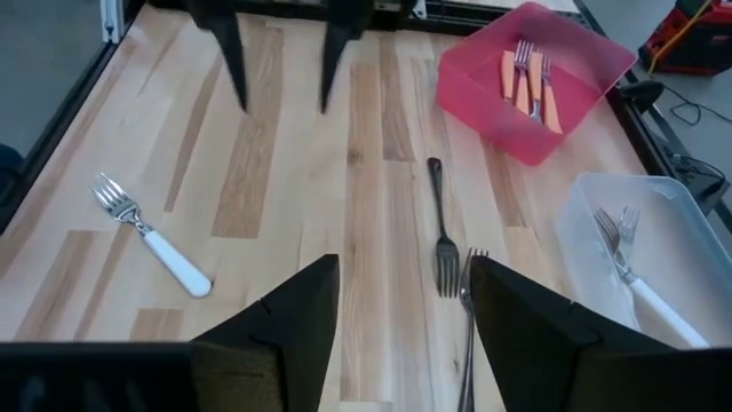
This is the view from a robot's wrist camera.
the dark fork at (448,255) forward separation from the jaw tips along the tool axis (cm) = 23.8
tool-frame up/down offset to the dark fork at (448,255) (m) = 0.121 down
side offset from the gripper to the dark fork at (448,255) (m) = 0.068 to the right
